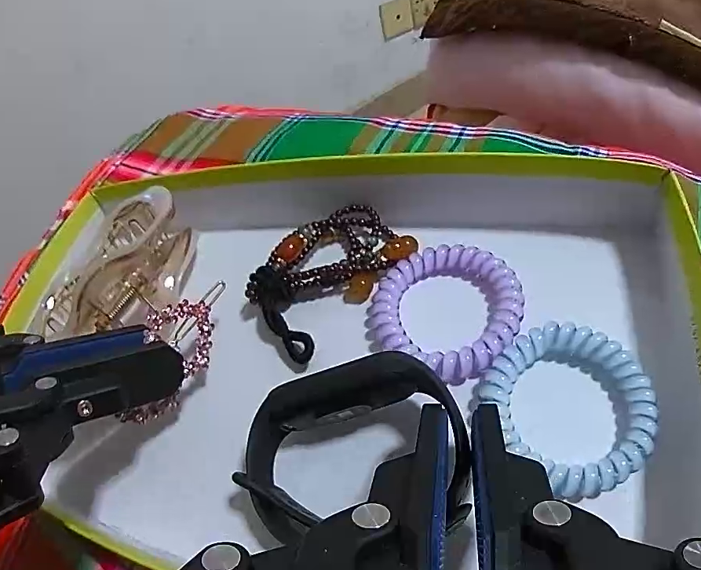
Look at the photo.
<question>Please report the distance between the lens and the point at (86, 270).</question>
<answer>It's about 0.181 m away.</answer>
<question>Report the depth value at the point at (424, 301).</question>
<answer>0.165 m, roughly.</answer>
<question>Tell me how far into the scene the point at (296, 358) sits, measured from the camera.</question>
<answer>Roughly 0.162 m.</answer>
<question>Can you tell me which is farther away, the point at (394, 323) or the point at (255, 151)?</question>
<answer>My answer is the point at (255, 151).</answer>
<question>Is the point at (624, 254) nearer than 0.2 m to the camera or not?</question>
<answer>yes</answer>
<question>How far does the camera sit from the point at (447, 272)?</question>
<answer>Close to 0.171 m.</answer>
